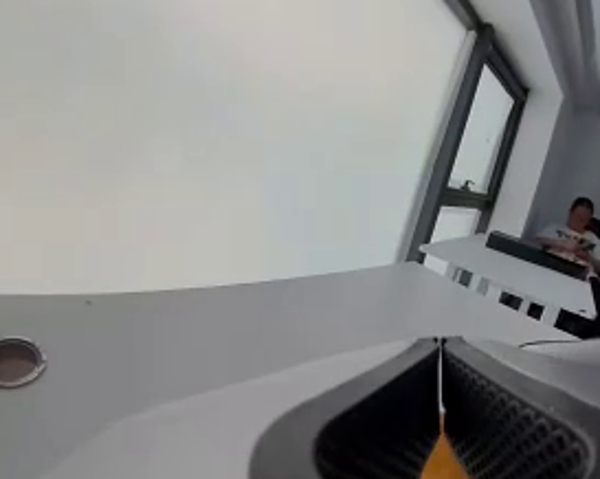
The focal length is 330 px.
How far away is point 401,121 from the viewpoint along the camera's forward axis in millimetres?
1173

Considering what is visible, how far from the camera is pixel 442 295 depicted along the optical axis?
25.76 inches

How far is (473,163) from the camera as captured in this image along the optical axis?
1.670 m

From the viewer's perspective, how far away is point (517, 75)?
154.0 centimetres

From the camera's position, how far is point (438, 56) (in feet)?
3.761

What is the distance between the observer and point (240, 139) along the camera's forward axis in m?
0.844

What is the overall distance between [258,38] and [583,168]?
281.8 centimetres

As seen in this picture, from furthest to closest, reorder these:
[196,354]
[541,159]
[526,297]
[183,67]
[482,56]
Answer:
[541,159]
[482,56]
[526,297]
[183,67]
[196,354]

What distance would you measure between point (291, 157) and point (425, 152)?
2.283 feet

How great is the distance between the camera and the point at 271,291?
0.550 m

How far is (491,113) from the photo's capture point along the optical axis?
1.578m

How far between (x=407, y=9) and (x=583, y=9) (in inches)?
41.43

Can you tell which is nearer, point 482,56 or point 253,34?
point 253,34

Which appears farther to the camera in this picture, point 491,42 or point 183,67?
point 491,42

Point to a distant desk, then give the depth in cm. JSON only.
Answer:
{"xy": [526, 255], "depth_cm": 111.2}

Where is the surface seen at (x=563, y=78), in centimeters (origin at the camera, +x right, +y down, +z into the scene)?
(157.7, -99.4, 143.6)

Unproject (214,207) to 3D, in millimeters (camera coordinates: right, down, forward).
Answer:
(-216, -76, 882)

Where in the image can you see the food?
(442,475)

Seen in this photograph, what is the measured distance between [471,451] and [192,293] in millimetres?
451
